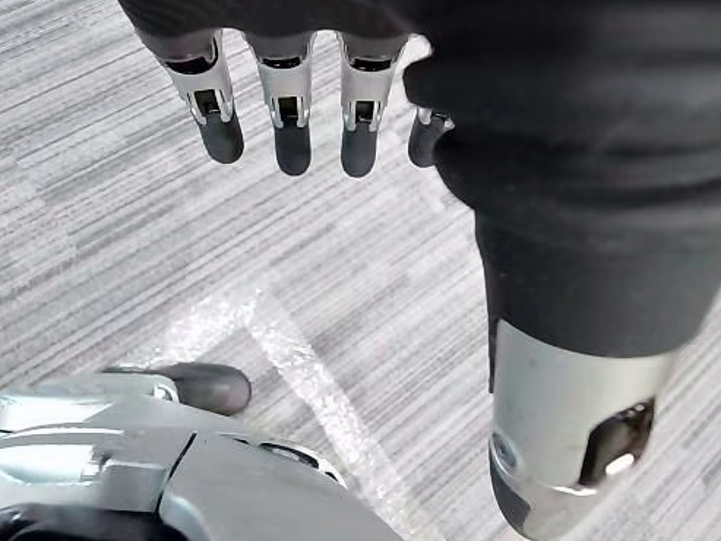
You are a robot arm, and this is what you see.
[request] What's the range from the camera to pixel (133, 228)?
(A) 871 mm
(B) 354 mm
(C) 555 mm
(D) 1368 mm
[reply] (C) 555 mm
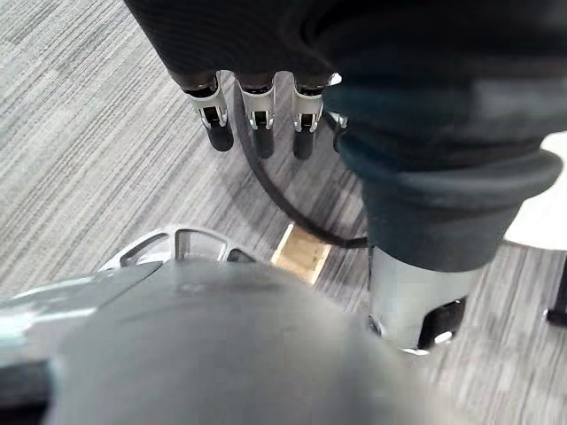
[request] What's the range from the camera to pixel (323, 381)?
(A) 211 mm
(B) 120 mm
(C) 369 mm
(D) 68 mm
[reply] (B) 120 mm
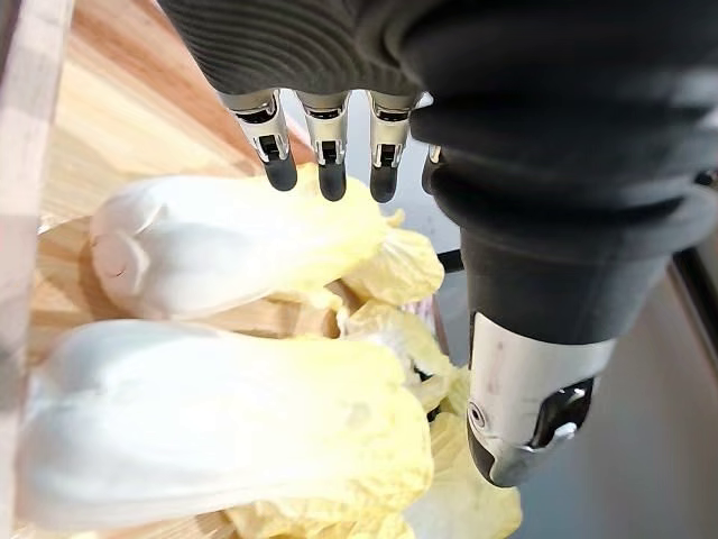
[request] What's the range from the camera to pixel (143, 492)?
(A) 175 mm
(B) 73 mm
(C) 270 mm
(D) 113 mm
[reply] (D) 113 mm
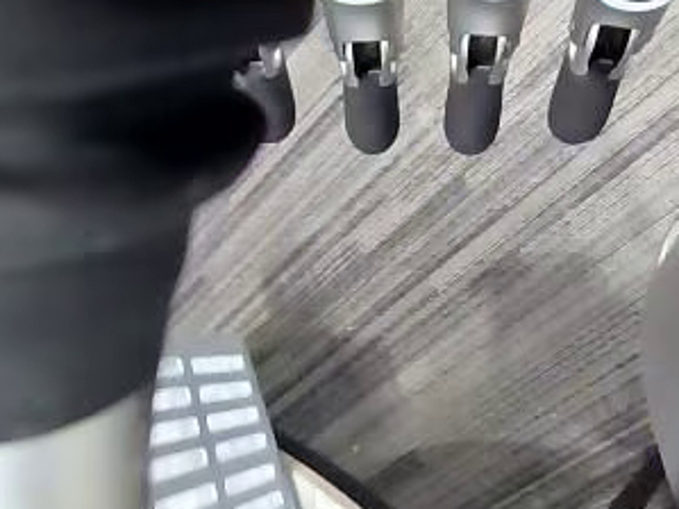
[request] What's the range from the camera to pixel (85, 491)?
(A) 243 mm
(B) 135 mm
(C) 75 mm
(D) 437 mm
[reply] (C) 75 mm
